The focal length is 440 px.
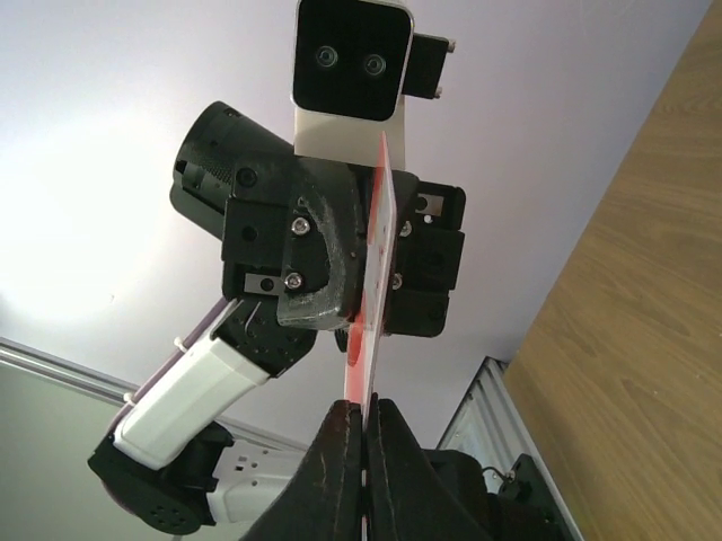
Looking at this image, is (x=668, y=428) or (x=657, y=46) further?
(x=657, y=46)

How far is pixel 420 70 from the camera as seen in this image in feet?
0.557

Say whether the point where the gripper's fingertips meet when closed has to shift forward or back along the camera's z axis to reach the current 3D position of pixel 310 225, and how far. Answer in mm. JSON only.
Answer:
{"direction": "forward", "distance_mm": 69}

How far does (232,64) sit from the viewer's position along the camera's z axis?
0.574 metres

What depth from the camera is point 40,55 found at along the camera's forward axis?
1.867ft

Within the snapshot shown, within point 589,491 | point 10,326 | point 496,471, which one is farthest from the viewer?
point 10,326

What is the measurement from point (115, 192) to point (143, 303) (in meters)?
0.176

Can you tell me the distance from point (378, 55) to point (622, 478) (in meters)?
0.405

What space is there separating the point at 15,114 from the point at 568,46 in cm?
74.7

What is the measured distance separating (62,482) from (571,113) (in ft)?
3.395

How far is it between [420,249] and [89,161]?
1.991 feet

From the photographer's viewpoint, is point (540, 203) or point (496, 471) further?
point (540, 203)

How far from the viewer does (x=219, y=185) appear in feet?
0.826

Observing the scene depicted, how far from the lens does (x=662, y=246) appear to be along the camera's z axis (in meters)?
0.439

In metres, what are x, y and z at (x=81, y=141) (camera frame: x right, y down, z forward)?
(-0.389, -0.181, 0.605)

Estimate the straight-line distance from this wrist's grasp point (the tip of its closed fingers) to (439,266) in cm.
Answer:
10.9

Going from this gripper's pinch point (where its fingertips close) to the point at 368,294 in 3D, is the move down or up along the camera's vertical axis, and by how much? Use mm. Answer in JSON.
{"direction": "up", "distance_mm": 28}

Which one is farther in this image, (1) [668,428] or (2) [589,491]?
(2) [589,491]

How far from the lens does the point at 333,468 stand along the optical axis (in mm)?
64

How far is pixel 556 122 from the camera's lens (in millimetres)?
604

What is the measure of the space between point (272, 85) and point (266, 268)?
466mm

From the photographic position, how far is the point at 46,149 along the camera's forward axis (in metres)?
0.609

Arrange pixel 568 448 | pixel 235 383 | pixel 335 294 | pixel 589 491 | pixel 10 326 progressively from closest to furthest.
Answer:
1. pixel 335 294
2. pixel 235 383
3. pixel 589 491
4. pixel 568 448
5. pixel 10 326

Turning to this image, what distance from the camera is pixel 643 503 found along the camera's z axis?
352mm

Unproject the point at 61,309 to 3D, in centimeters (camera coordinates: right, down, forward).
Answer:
(-47.7, 5.9, 69.2)

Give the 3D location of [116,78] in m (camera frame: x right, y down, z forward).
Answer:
(-0.325, -0.257, 0.578)

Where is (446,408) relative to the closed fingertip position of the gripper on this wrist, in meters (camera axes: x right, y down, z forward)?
(0.144, 0.203, 0.667)
